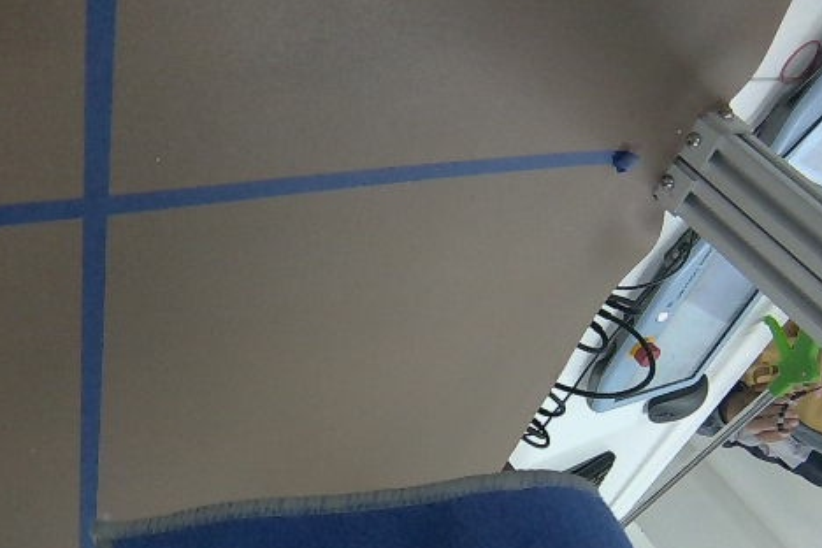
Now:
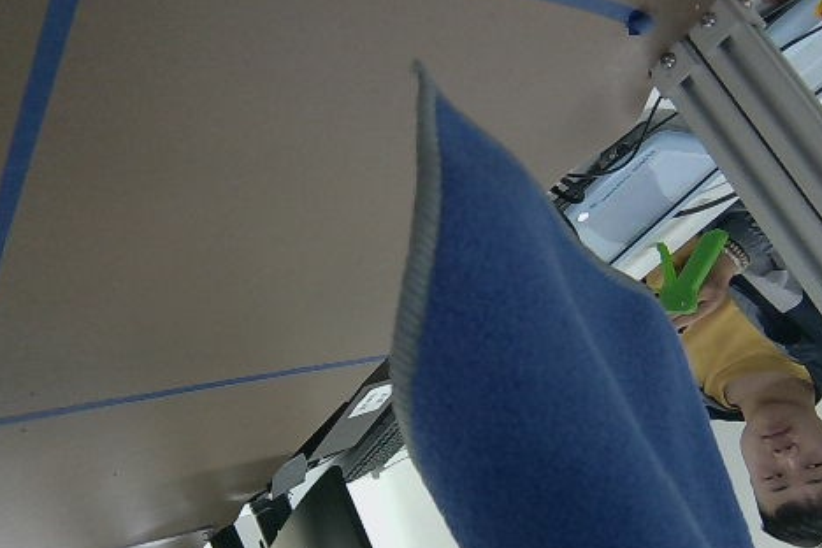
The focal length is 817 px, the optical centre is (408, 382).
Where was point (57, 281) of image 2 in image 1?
[151, 495]
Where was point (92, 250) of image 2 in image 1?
[174, 463]
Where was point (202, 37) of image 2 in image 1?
[216, 285]
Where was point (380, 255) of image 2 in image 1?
[444, 407]
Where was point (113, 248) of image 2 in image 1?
[191, 458]
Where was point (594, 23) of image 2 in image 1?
[578, 173]
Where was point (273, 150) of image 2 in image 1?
[308, 350]
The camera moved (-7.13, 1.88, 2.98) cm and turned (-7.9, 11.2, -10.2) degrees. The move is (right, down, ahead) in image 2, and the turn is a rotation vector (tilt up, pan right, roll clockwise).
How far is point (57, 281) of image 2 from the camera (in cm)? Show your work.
Match in image 1: (151, 495)
Lens distortion: small
Without the rotation = (151, 495) rotated by (7.9, -11.2, 10.2) degrees = (-43, 321)
Parallax in x = -43 - 57 = -100 px
Pixels from centre = -43 - 408 = -451 px
Depth = (focal length × move right - pixels from centre × move ahead) / parallax = (817 × (-7.13) - (-451) × 2.98) / (-100) = (-5825.21 - (-1343.98)) / (-100) = -4481.23 / (-100) = 44.8 cm
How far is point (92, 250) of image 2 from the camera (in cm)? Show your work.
Match in image 1: (174, 463)
Lens distortion: small
Without the rotation = (174, 463) rotated by (7.9, -11.2, 10.2) degrees = (-12, 291)
Parallax in x = -12 - 92 = -104 px
Pixels from centre = -12 - 408 = -420 px
Depth = (focal length × move right - pixels from centre × move ahead) / parallax = (817 × (-7.13) - (-420) × 2.98) / (-104) = (-5825.21 - (-1251.6)) / (-104) = -4573.61 / (-104) = 44.0 cm
